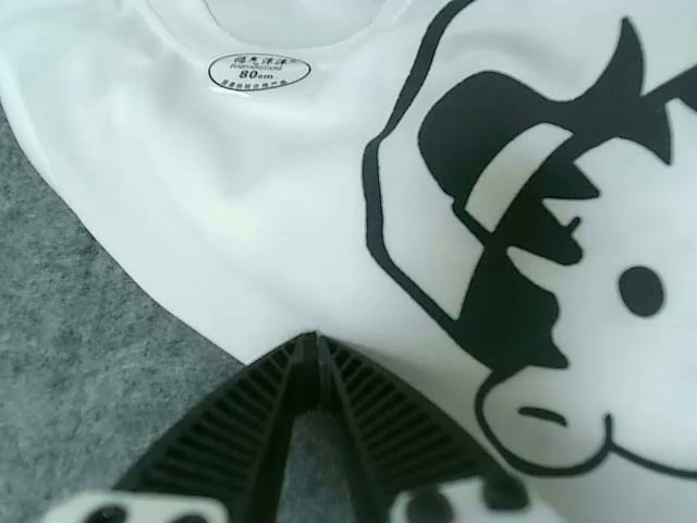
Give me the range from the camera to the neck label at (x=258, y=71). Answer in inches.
6.2 in
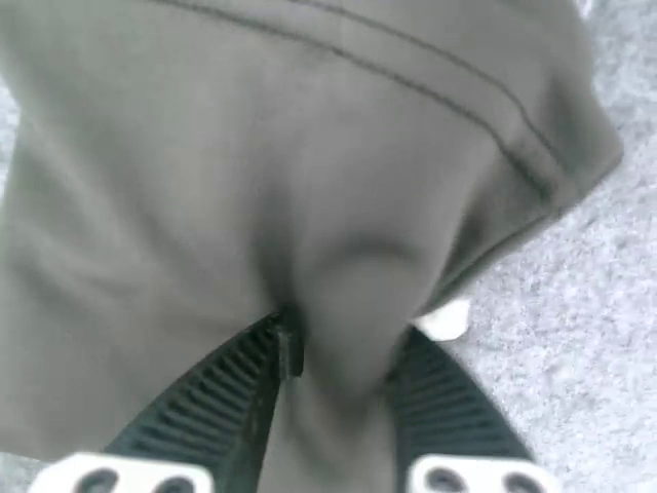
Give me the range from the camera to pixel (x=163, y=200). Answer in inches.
4.8 in
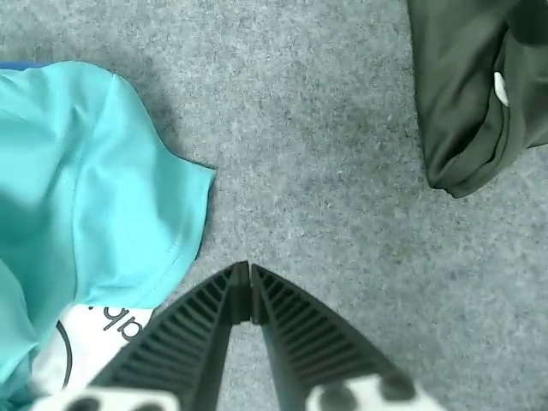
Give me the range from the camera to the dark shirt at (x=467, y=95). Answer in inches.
9.1 in
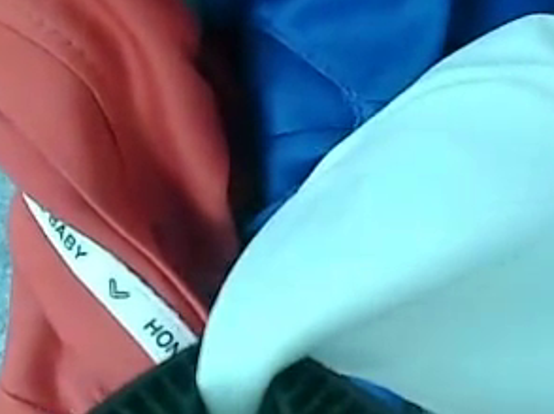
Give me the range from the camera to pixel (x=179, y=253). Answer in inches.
7.1 in
